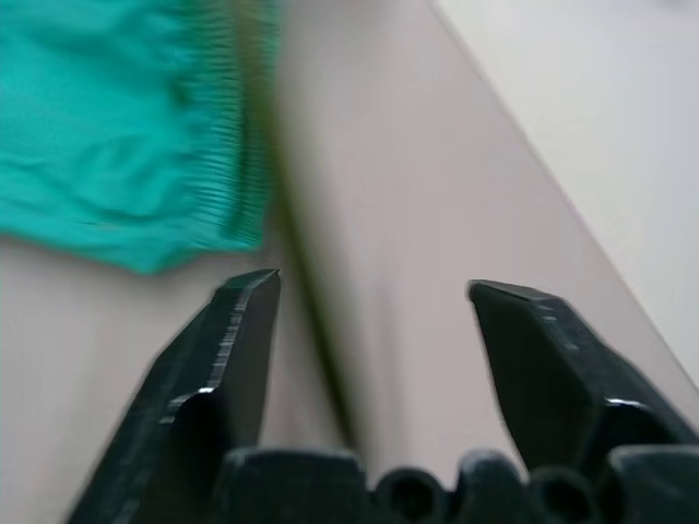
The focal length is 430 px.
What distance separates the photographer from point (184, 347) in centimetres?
6.4

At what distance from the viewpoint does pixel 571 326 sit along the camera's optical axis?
6.9 centimetres

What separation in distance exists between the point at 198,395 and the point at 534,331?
0.174 feet

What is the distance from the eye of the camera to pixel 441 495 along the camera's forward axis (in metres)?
0.061

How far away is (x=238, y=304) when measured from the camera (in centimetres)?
7.3

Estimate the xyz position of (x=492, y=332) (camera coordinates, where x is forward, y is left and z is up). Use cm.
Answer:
(8.9, -3.0, -1.5)

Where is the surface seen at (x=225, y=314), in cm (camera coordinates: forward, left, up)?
(7.0, 2.0, -0.9)

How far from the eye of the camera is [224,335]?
0.216 ft

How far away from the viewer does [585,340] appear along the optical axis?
6.6 centimetres

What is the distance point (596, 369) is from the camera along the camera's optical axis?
2.43 inches

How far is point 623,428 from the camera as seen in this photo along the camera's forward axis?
6.0 cm

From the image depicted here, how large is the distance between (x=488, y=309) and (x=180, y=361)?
0.062m

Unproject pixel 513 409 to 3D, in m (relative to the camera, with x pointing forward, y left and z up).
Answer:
(0.078, -0.030, -0.027)

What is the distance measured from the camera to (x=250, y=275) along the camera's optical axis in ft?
0.301

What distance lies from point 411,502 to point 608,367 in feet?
0.114
